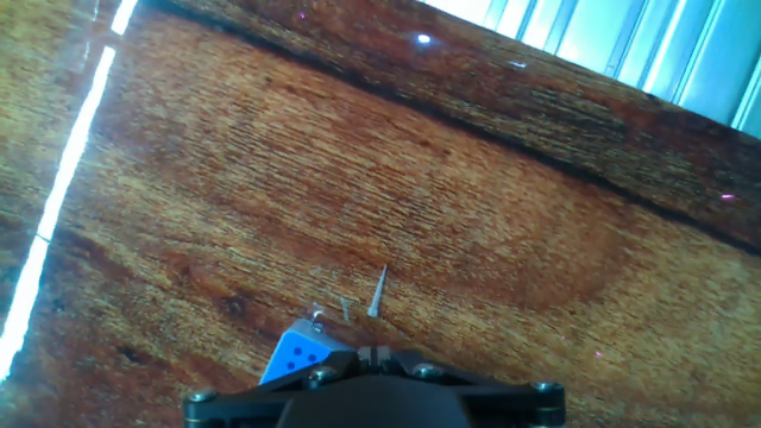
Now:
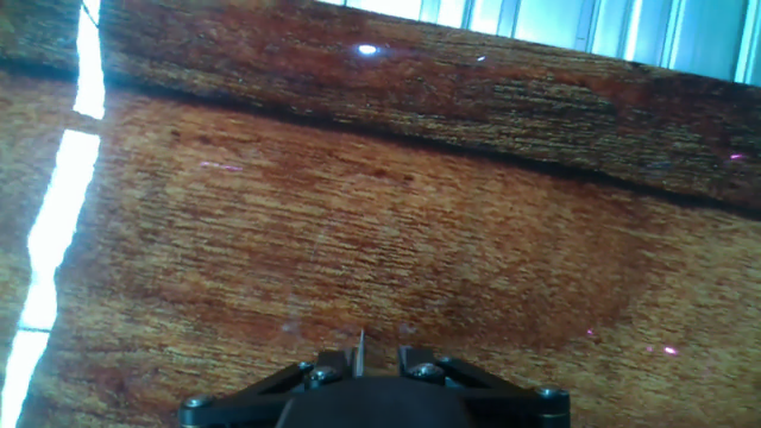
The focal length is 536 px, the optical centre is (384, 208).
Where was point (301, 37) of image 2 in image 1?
[384, 21]
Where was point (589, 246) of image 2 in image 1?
[581, 235]
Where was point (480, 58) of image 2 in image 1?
[525, 67]
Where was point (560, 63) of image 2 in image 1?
[589, 83]
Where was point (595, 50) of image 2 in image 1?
[620, 78]
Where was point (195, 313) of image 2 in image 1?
[257, 224]
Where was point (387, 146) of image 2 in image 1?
[435, 123]
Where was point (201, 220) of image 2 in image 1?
[275, 153]
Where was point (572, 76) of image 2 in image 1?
[597, 96]
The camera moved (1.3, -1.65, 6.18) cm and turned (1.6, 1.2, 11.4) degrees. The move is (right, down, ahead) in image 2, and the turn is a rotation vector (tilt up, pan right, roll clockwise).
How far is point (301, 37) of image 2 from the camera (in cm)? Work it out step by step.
Same point in image 1: (384, 21)
Lens distortion: small
Corrected for the turn = (384, 21) rotated by (-1.6, -1.2, -11.4) degrees = (338, 42)
Parallax in x = 338 - 301 = 37 px
Pixels from centre = 338 - 384 = -46 px
Depth = (focal length * move right - pixels from centre * move ahead) / parallax = (536 * 1.3 - (-46) * 6.18) / 37 = (696.8 - (-284.28)) / 37 = 981.08 / 37 = 26.5 cm
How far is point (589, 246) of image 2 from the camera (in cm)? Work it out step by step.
Same point in image 1: (581, 235)
Lens distortion: small
Corrected for the turn = (581, 235) rotated by (-1.6, -1.2, -11.4) degrees = (571, 212)
Parallax in y = 212 - 246 = -34 px
Pixels from centre = 212 - 208 = 4 px
Depth = (focal length * move down - pixels from centre * move ahead) / parallax = (536 * (-1.65) - 4 * 6.18) / (-34) = (-884.4 - 24.72) / (-34) = -909.12 / (-34) = 26.7 cm
